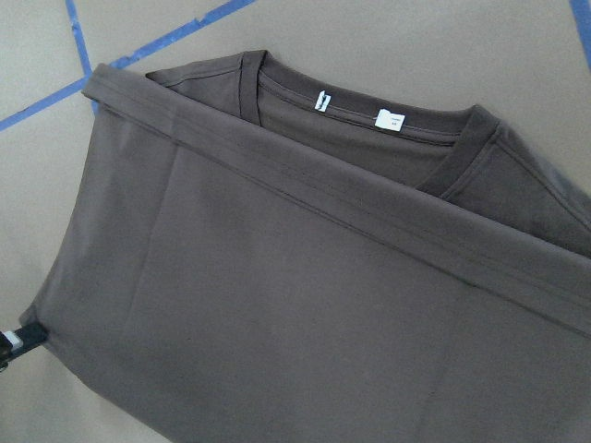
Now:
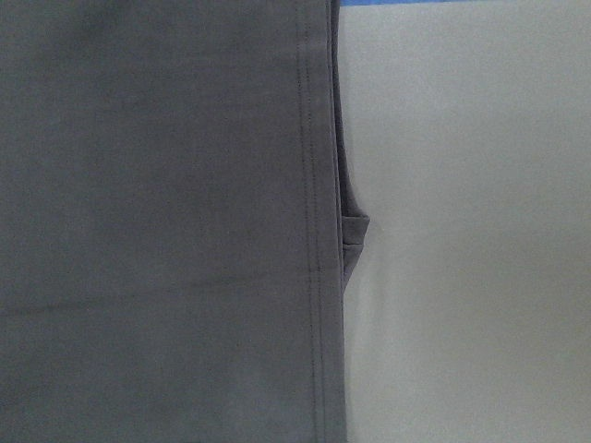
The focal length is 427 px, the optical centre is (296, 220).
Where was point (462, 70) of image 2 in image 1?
[362, 12]
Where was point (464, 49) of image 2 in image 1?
out of view
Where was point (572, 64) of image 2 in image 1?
out of view
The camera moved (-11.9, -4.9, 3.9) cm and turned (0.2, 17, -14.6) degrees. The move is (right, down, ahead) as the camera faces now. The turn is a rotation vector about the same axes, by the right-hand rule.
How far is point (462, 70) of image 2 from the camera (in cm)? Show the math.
Match in image 1: (362, 12)
Lens distortion: small
Corrected for the turn = (362, 12) rotated by (-0.2, -17, 14.6) degrees = (285, 25)
Shift in x = 285 - 462 = -177 px
Pixels from centre = 285 - 296 = -11 px
Depth = (focal length * move right - pixels from centre * move ahead) / shift = (427 * (-11.9) - (-11) * 3.9) / (-177) = (-5081.3 - (-42.9)) / (-177) = -5038.4 / (-177) = 28.5 cm
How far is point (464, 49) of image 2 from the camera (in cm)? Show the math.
Match in image 1: out of view, so can't triangulate
Depth: about 28.5 cm
